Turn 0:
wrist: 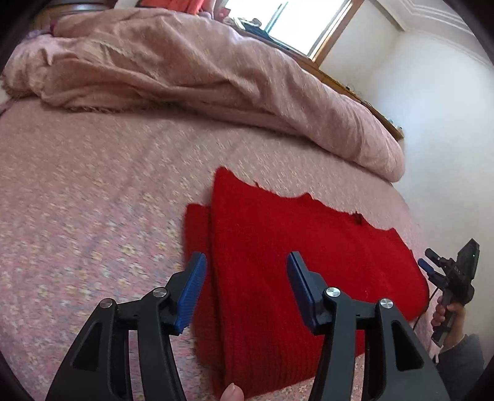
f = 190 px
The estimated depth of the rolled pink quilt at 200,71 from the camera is 243 mm.
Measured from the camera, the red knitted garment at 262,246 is 191 mm away.
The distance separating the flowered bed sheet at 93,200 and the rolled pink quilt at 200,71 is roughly 248 mm.
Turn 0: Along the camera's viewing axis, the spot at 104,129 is 212 mm out.
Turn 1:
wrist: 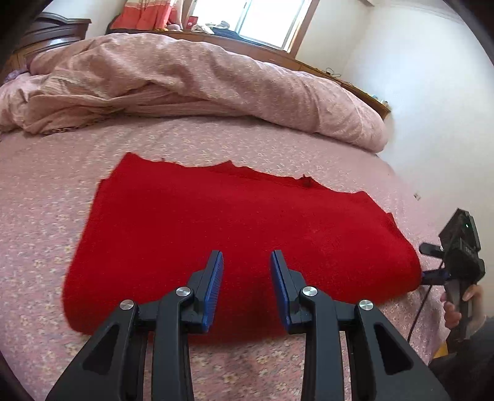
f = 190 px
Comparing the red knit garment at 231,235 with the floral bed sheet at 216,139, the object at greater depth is the floral bed sheet.
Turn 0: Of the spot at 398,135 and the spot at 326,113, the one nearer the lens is the spot at 326,113.
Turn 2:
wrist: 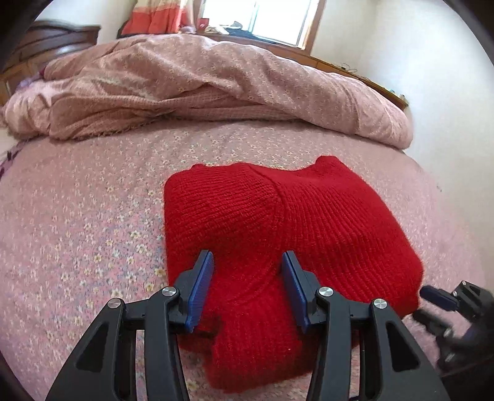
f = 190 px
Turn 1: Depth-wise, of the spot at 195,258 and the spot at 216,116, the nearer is the spot at 195,258.
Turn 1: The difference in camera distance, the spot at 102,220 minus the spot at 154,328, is 70 mm.
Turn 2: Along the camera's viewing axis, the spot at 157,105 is 298 mm out.
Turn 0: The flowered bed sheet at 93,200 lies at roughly 151 mm from the camera.
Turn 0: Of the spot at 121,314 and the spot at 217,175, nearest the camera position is the spot at 121,314.
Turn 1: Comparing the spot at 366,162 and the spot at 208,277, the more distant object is the spot at 366,162.
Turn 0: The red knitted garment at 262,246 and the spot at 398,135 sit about 2234 mm from each other.
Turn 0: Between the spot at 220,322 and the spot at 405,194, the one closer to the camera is the spot at 220,322.
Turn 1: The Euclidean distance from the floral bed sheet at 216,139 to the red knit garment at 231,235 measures 247 mm.
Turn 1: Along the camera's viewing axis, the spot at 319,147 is 485 mm out.
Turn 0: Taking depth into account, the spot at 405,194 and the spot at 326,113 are 1733 mm apart.
